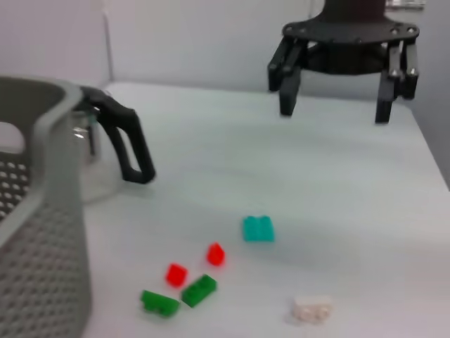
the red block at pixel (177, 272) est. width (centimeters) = 1.9
